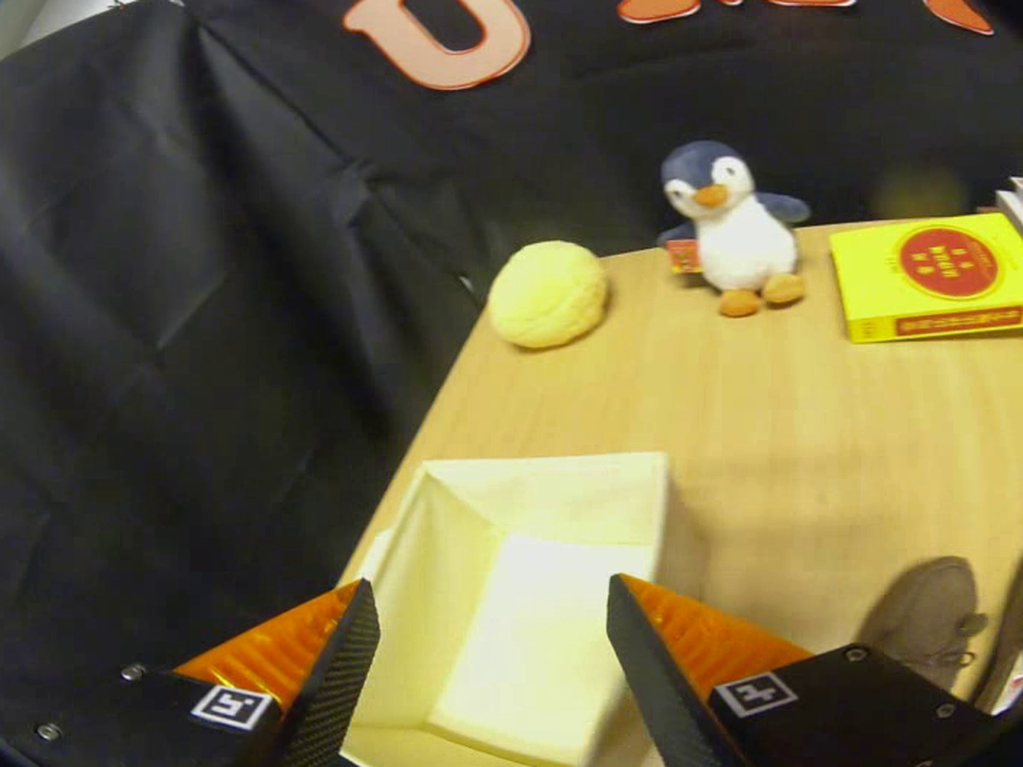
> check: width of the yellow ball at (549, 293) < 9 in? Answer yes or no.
Yes.
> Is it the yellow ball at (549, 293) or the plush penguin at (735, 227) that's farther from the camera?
The yellow ball.
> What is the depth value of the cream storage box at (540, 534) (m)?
Somewhere near 0.434 m.
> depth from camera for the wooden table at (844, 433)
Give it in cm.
I'd estimate 35.4 cm.
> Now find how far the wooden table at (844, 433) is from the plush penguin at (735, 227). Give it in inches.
approx 11.6 in
